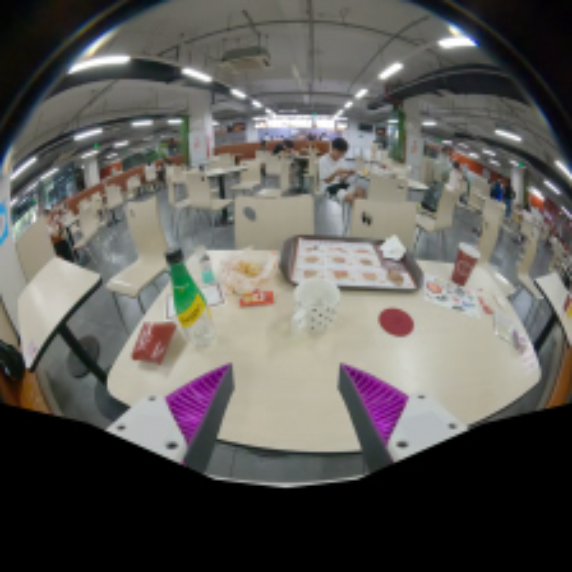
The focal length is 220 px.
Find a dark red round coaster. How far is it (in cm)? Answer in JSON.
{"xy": [397, 323], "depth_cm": 46.7}
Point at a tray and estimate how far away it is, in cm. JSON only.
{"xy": [289, 256], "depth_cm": 67.8}
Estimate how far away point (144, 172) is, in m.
5.28
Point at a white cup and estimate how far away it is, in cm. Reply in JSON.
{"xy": [315, 292], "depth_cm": 47.9}
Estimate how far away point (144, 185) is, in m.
5.32
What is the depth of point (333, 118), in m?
5.70
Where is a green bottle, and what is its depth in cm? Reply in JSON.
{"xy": [192, 312], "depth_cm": 35.6}
